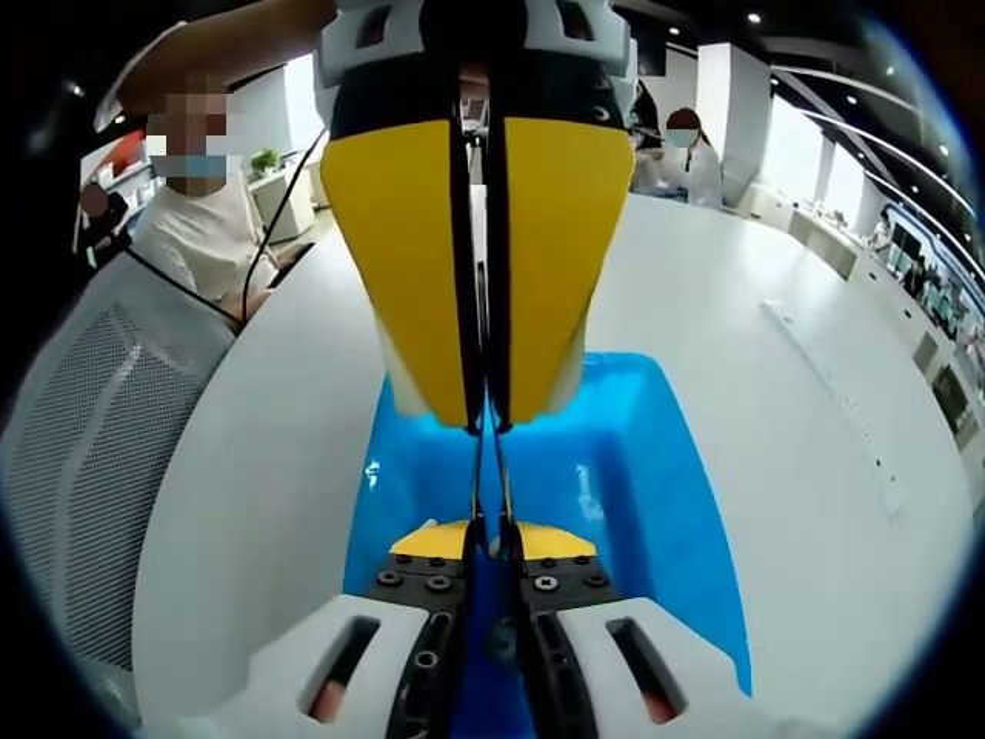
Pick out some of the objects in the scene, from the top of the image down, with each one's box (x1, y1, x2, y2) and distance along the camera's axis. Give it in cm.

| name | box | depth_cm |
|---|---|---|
| green potted plant | [251, 148, 280, 180] | 216.9 |
| white cabinet | [249, 166, 314, 243] | 247.1 |
| blue plastic tray | [345, 354, 753, 737] | 15.0 |

